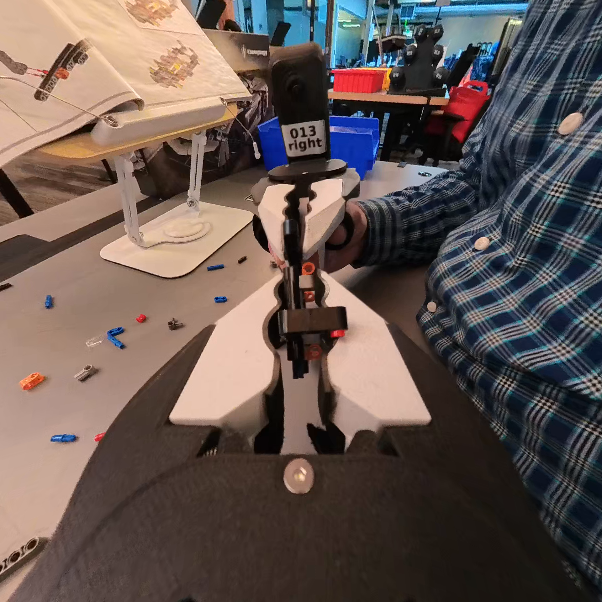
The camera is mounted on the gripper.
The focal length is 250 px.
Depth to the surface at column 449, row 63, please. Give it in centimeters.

Estimated at 444.3cm.

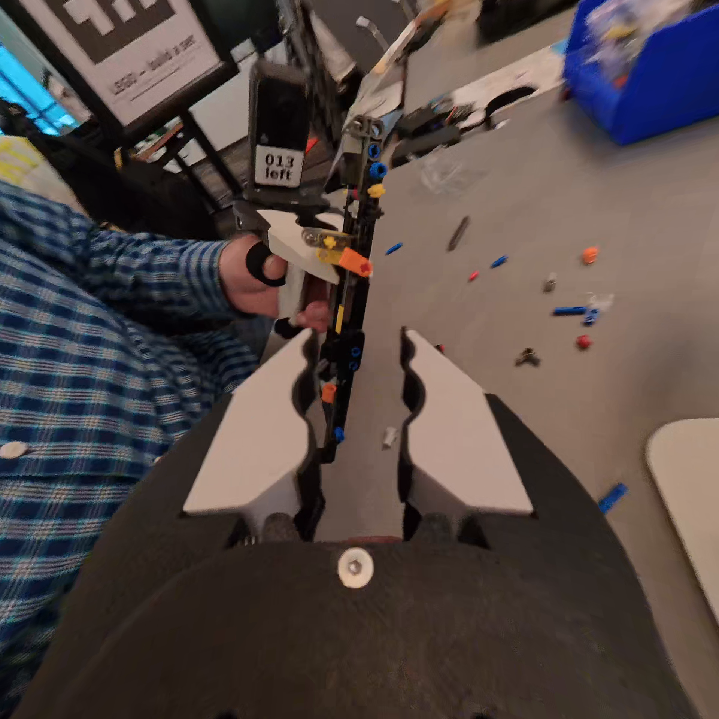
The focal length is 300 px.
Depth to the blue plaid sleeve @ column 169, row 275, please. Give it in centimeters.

Estimated at 32.4cm.

